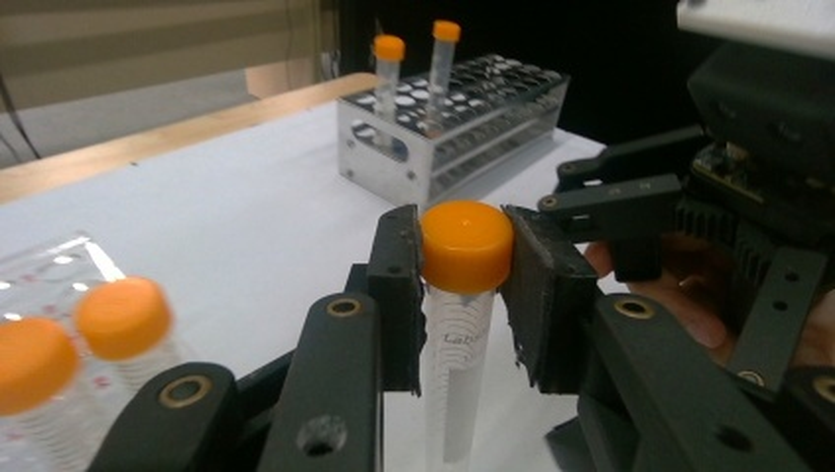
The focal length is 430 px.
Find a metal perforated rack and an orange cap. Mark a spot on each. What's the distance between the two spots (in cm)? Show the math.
Metal perforated rack: pixel (505, 95), depth ≈ 39.5 cm
Orange cap: pixel (38, 354), depth ≈ 9.8 cm
Offset across the image ≈ 23.1 cm
Depth offset = 39.5 − 9.8 = 29.7 cm
Straight-line distance = √(offset across the image² + depth offset²) = √(23.1² + 29.7²) = 37.6 cm
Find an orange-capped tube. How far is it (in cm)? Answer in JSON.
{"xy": [465, 229], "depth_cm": 9.4}
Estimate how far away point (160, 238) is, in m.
0.311
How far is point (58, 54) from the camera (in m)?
1.194
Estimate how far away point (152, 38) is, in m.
1.340
